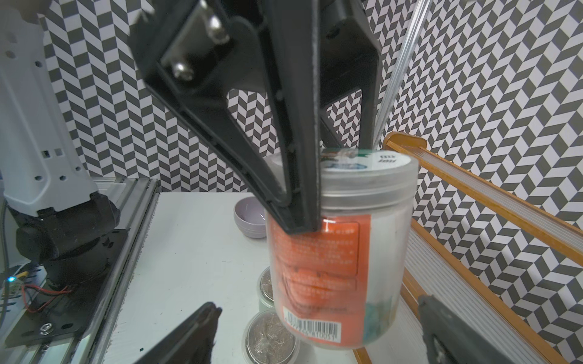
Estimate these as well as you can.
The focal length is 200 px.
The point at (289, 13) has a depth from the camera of 60 millimeters.
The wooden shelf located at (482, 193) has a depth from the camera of 248 millimeters.
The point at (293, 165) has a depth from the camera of 81 millimeters.
